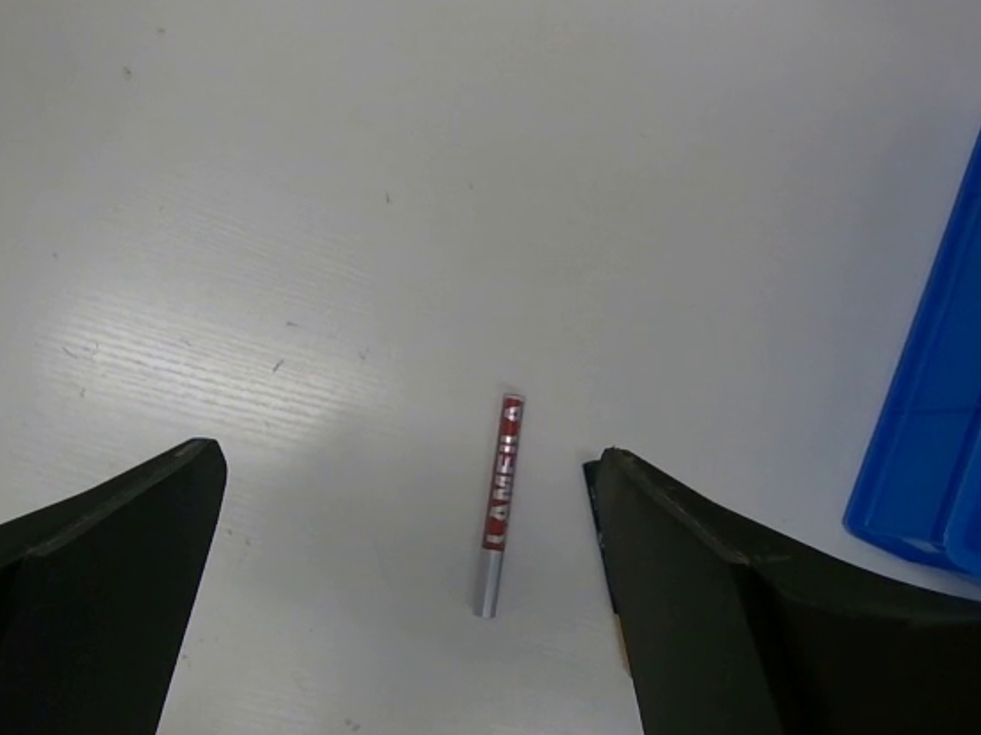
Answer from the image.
How much more must the gripper move forward for its fingers to be level with the blue bin at 926,500?
12.1 cm.

What's the left-right separation from the fingertips to the blue bin at 926,500?
28.9 cm right.

